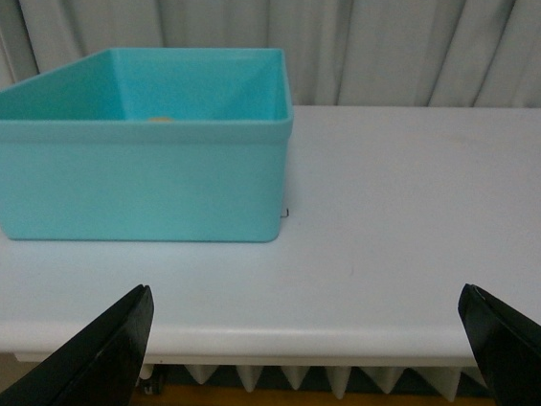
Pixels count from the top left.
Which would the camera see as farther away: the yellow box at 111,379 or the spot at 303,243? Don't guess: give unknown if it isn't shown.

unknown

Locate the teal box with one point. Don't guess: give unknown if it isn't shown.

142,177

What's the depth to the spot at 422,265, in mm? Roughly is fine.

~331 mm

